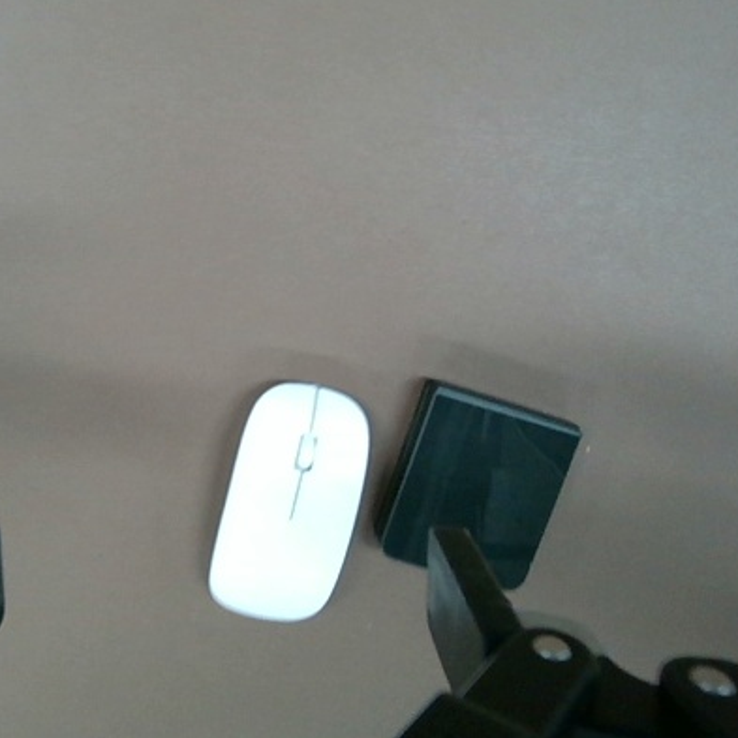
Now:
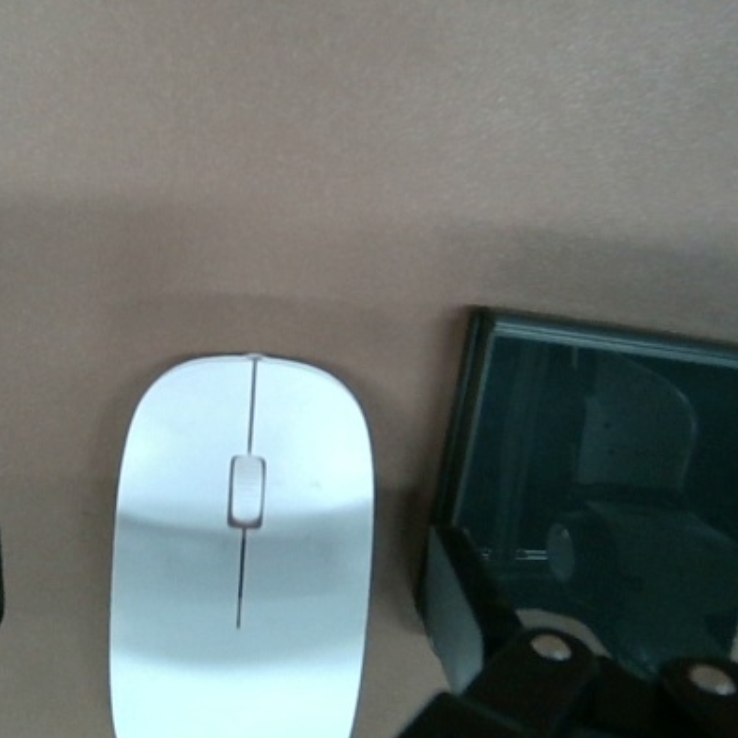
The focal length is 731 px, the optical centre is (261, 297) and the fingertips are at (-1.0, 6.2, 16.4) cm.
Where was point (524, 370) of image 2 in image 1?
[449, 416]
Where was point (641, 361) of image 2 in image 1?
[506, 419]
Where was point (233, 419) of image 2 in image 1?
[303, 415]
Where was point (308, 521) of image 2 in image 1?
[333, 473]
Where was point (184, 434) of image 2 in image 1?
[277, 419]
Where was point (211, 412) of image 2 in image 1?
[293, 409]
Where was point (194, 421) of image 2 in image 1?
[283, 413]
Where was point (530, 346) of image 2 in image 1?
[454, 402]
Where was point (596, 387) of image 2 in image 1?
[485, 431]
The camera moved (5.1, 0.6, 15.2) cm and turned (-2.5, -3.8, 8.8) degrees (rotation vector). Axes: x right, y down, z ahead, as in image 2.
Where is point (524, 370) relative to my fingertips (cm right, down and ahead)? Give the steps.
Same point in image 1: (449, 416)
Lens distortion: small, but there's too little parallax to triangulate reliably
Estimated depth ~ 15.3 cm
Right of the camera = (x - centre x) * depth / focal length = (524 - 261) * 15.3 / 731 = 5.5 cm
Down from the camera = (y - centre y) * depth / focal length = (370 - 297) * 15.3 / 731 = 1.5 cm
From the fingertips = (right, down, depth) - fingertips = (5.5, 1.5, 15.3) - (-1.0, 6.2, 16.4) = (6.5, -4.7, -1.1) cm
Between the fingers? no
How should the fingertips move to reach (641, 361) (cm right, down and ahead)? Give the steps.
Same point in image 1: (506, 419)
Lens distortion: small
Corrected for the turn = (506, 419) rotated by (2.5, 3.8, -8.8) degrees = (573, 346)
Shift in x = 573 - 641 = -68 px
Pixels from centre = 573 - 261 = 312 px
Depth = (focal length * move right - pixels from centre * move ahead) / shift = (731 * 5.1 - 312 * 15.2) / (-68) = (3728.1 - 4742.4) / (-68) = -1014.3 / (-68) = 14.9 cm
Right of the camera = (x - centre x) * depth / focal length = (641 - 261) * 14.9 / 731 = 7.7 cm
Down from the camera = (y - centre y) * depth / focal length = (361 - 297) * 14.9 / 731 = 1.3 cm
From the fingertips = (right, down, depth) - fingertips = (7.7, 1.3, 14.9) - (-1.0, 6.2, 16.4) = (8.7, -4.9, -1.5) cm
Between the fingers? no
